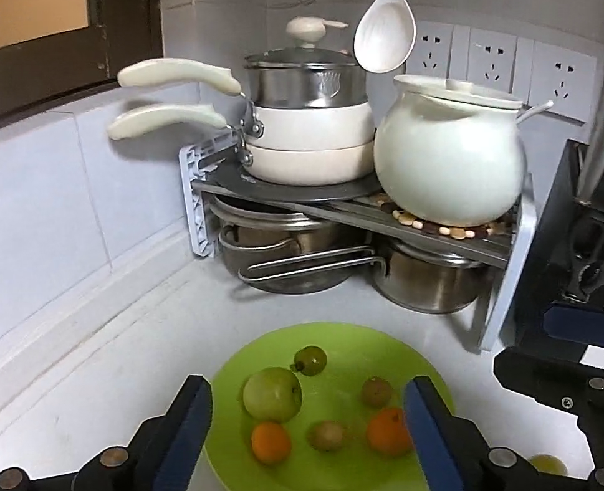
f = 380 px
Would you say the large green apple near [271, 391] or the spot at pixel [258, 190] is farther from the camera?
The spot at pixel [258, 190] is farther.

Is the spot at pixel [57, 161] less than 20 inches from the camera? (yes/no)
yes

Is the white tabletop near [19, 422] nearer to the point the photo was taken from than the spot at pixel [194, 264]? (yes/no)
yes

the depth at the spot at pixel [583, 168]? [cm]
Roughly 25.1 centimeters.

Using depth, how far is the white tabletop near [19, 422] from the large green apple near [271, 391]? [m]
roughly 0.278 meters

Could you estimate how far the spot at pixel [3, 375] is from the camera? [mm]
Approximately 298 millimeters.

